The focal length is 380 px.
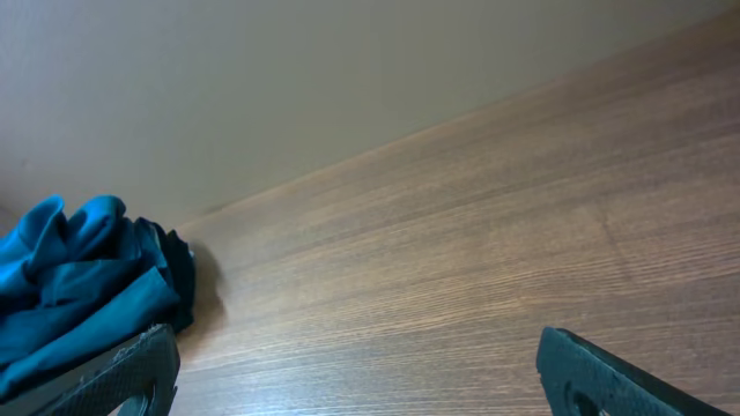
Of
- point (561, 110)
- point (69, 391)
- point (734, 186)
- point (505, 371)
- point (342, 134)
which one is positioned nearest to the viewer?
point (69, 391)

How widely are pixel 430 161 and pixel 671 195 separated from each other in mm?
273

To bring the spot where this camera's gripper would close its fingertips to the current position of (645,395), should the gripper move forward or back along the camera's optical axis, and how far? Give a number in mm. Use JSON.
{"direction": "back", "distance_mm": 33}

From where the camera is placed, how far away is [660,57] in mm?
450

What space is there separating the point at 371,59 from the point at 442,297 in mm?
378

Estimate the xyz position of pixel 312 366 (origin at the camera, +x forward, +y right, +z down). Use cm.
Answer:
(32.7, -4.7, 14.0)

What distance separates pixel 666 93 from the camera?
0.39m

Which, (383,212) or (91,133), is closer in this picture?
(383,212)

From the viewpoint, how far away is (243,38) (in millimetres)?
545

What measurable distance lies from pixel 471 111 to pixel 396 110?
0.12 metres

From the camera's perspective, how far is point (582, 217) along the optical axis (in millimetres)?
317

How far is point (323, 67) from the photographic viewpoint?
565 millimetres

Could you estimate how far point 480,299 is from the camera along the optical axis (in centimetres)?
30.1

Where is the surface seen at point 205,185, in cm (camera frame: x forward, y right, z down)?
(73.6, -31.8, -4.2)

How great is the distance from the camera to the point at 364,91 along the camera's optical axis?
0.58 meters

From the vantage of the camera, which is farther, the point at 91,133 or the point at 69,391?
the point at 91,133

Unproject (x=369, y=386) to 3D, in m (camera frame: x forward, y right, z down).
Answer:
(0.286, 0.002, 0.138)

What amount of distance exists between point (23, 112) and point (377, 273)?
0.73 metres

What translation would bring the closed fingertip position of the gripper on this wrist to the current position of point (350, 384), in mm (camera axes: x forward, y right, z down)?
(200, -12, 105)

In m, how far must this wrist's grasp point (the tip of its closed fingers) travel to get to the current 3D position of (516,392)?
0.19

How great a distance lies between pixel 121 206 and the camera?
1.814 feet

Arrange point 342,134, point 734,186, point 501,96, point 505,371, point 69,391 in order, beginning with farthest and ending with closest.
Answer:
point 342,134
point 501,96
point 734,186
point 505,371
point 69,391

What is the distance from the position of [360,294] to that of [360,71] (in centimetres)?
34.8

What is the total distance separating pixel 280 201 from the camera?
64.6cm

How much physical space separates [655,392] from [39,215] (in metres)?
0.64

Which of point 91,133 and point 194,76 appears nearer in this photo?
point 194,76

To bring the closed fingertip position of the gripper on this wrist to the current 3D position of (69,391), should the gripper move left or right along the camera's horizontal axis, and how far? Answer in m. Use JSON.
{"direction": "left", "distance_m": 0.049}
